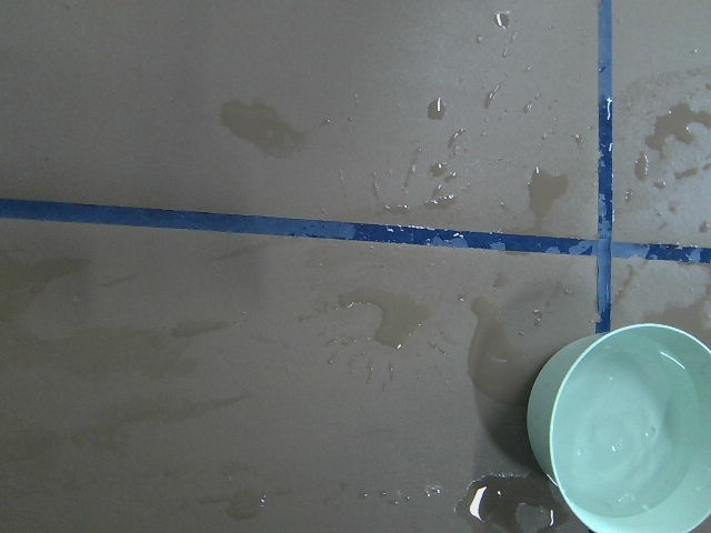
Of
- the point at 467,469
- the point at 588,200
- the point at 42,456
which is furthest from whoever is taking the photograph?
the point at 588,200

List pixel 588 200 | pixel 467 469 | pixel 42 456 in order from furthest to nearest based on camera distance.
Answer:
pixel 588 200, pixel 467 469, pixel 42 456

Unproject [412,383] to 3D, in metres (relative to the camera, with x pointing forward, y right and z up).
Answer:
(0.300, 0.033, -0.066)

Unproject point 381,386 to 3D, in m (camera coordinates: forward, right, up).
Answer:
(0.297, 0.015, -0.067)

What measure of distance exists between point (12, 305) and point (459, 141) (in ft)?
0.850

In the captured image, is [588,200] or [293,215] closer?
[293,215]

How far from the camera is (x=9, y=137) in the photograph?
0.262m

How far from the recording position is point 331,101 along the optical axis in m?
0.296

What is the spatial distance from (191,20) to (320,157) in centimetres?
10.1

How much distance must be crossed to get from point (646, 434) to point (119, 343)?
1.025 ft

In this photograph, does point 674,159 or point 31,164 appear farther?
point 674,159

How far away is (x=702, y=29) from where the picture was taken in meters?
0.349

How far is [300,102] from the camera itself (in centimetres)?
29.2

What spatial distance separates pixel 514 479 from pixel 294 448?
0.441ft

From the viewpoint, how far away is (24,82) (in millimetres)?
264

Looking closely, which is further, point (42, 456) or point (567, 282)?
point (567, 282)

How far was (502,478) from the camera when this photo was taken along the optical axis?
1.015ft

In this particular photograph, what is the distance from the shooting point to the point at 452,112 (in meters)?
0.311

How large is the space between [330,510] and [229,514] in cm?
5.5

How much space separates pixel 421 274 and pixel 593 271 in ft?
0.373

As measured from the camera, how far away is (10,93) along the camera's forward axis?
263 millimetres

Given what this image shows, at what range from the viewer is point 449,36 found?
0.312 metres

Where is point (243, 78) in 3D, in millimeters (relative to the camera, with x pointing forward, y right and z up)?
(287, -62, 106)
